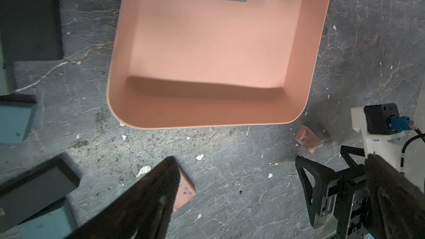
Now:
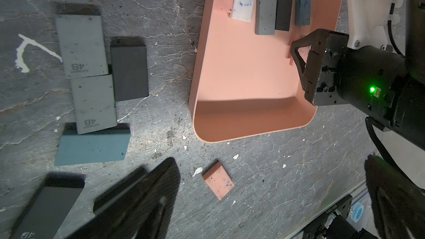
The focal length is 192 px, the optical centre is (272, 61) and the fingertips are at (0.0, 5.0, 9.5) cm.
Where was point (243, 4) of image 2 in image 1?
out of view
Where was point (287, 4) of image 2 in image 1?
out of view
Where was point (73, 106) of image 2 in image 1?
out of view
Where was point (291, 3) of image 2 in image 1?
out of view
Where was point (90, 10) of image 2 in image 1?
out of view
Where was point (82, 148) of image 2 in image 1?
out of view
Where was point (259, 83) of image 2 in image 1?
[230, 65]
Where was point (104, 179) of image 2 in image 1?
[0, 168]
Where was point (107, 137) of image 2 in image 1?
out of view
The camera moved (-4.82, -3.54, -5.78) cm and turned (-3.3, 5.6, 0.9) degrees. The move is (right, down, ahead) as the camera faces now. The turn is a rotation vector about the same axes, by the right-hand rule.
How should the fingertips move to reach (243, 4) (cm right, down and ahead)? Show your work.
Match in image 1: out of view, so can't triangulate
Depth ≈ 21.1 cm
Right of the camera ≈ -3.3 cm
Down from the camera ≈ -5.8 cm
From the fingertips = (right, down, depth) - fingertips = (-3.3, -5.8, 21.1) - (0.0, 5.0, 9.5) = (-3.3, -10.8, 11.6) cm
Is that point where the fingertips would close? no
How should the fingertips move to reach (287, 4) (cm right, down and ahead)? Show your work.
Match in image 1: out of view, so can't triangulate
Depth ≈ 24.7 cm
Right of the camera ≈ 1.9 cm
Down from the camera ≈ -6.9 cm
From the fingertips = (right, down, depth) - fingertips = (1.9, -6.9, 24.7) - (0.0, 5.0, 9.5) = (1.9, -11.9, 15.2) cm
Is that point where the fingertips would close? no
